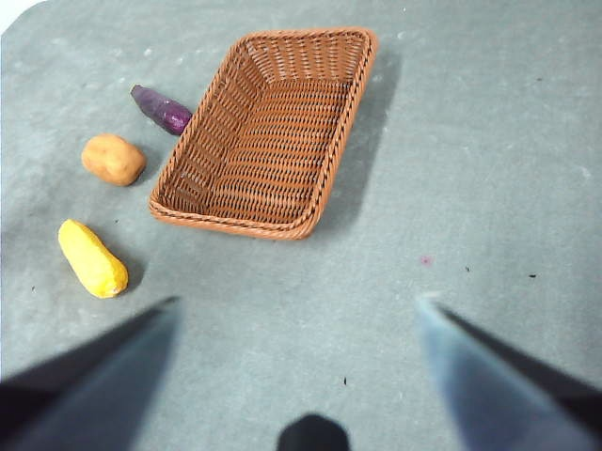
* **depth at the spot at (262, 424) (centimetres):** 36.1
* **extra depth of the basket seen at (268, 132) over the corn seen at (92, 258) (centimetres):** 7.3
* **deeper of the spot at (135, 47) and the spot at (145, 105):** spot at (135, 47)
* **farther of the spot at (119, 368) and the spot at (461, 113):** spot at (461, 113)
